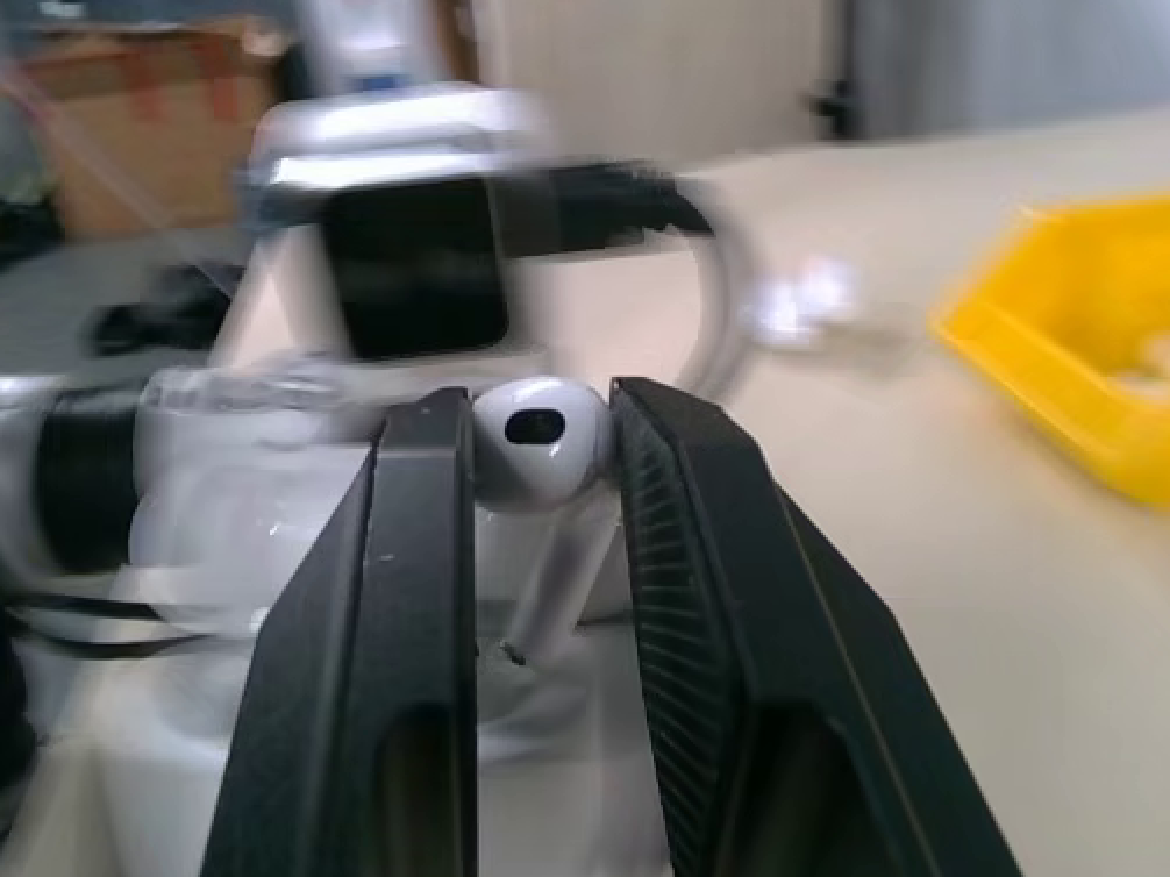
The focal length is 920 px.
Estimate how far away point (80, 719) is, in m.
0.277
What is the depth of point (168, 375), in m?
0.259
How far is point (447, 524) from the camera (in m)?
0.070
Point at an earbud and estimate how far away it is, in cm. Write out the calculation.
Location: (545, 433)
Opposite edges: (540, 377), (546, 507)
Size in the image = √((546 − 540)² + (507 − 377)²) = 130 px
Actual size ≈ 1.4 cm
Depth = focal length × actual size ÷ size in the image = 920 × 1.4 ÷ 130 = 9.9 cm
